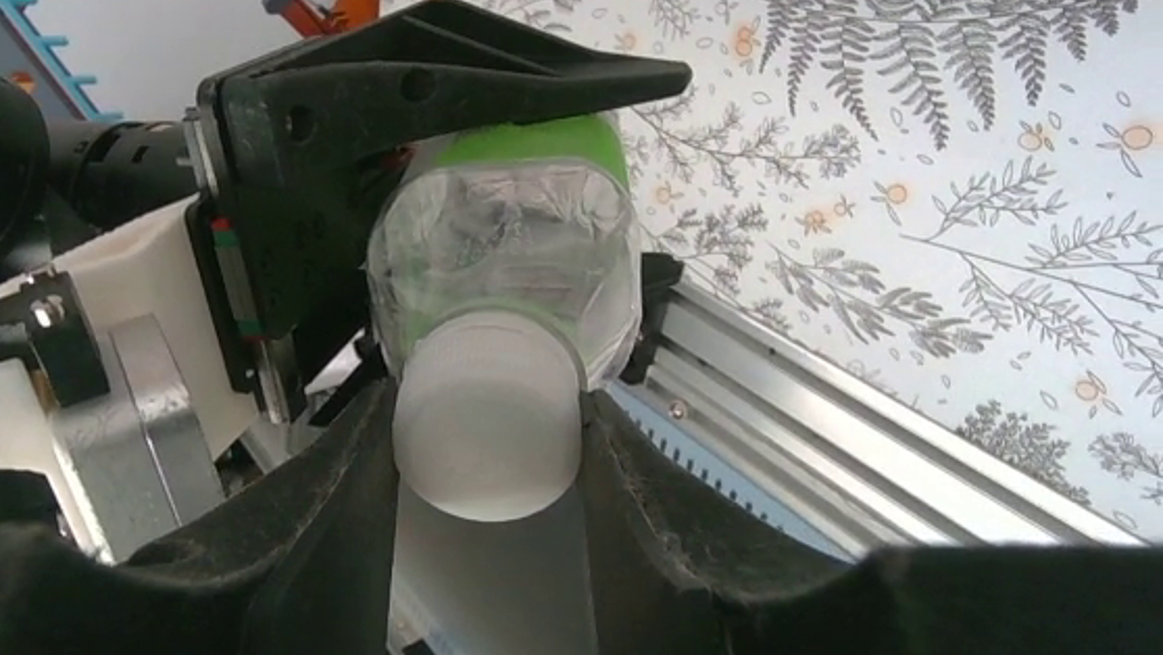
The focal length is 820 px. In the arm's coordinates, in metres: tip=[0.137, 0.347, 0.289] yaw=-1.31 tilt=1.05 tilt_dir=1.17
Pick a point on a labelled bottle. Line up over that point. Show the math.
Labelled bottle: at (503, 259)
Spot straight below the gripper: (1092, 223)
Offset right in the picture ≈ -0.019 m
Offset up in the picture ≈ 0.021 m, after correcting for the viewing angle (in raw pixels, the point is below the landing spot)
Picture right, in the arm's axes = (cos(yaw), sin(yaw)) = (cos(-1.31), sin(-1.31)) = (0.258, -0.966)
Picture up, in the arm's axes = (-sin(yaw), cos(yaw)) = (0.966, 0.258)
Move = offset right × picture right + offset up × picture up = -0.019 × (0.258, -0.966) + 0.021 × (0.966, 0.258) = (0.015, 0.024) m
Goal = tip + move = (0.137, 0.347) + (0.015, 0.024) = (0.152, 0.371) m
Distance to move = √(0.015² + 0.024²) = 0.028 m
Lined up already (within 0.02 m)? 0.028 ≥ 0.02, so no
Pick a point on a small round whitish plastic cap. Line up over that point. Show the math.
Small round whitish plastic cap: at (488, 395)
Spot straight below the gripper: (1092, 223)
Offset right in the picture ≈ 0.010 m, after correcting for the viewing angle (in raw pixels, the point is left of the landing spot)
Offset up in the picture ≈ 0.008 m, after correcting for the viewing angle (in raw pixels, the point is below the landing spot)
Picture right, in the arm's axes = (cos(yaw), sin(yaw)) = (cos(-1.31), sin(-1.31)) = (0.258, -0.966)
Picture up, in the arm's axes = (-sin(yaw), cos(yaw)) = (0.966, 0.258)
Move = offset right × picture right + offset up × picture up = 0.010 × (0.258, -0.966) + 0.008 × (0.966, 0.258) = (0.010, -0.008) m
Goal = tip + move = (0.137, 0.347) + (0.010, -0.008) = (0.147, 0.339) m
Distance to move = √(0.010² + (-0.008)²) = 0.013 m
Lined up already (within 0.02 m)? 0.013 < 0.02, so yes
